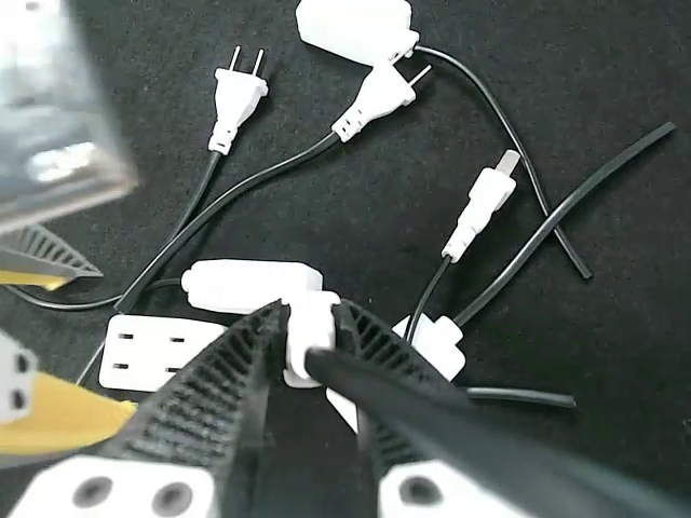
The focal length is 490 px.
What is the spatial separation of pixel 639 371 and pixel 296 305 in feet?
0.463

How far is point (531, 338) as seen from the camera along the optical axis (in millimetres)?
195

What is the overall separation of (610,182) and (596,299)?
1.96 inches

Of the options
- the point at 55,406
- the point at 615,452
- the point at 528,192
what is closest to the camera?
the point at 55,406

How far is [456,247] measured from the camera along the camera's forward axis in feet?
0.640

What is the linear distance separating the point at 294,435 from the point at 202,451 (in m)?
0.123

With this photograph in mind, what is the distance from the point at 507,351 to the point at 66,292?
0.641 ft

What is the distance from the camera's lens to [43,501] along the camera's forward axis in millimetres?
69

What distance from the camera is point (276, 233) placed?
8.62 inches

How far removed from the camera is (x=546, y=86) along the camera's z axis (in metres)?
0.219

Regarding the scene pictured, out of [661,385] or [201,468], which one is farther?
[661,385]

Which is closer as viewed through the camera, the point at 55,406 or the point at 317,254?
the point at 55,406

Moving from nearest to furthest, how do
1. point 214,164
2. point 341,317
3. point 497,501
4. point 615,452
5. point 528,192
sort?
point 497,501 < point 341,317 < point 615,452 < point 528,192 < point 214,164

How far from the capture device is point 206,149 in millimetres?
234

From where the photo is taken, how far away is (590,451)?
0.600 ft

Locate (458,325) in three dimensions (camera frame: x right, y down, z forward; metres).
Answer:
(0.047, 0.029, 0.195)

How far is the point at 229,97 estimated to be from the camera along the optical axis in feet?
0.760

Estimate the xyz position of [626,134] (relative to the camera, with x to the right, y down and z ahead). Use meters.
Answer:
(0.122, -0.050, 0.209)

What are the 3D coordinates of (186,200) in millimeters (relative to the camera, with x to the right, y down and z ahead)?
(-71, -24, 229)

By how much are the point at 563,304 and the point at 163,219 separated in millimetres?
177

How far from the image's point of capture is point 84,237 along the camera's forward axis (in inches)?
9.10

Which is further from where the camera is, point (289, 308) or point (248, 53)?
point (248, 53)

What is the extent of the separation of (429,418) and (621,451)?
140 mm
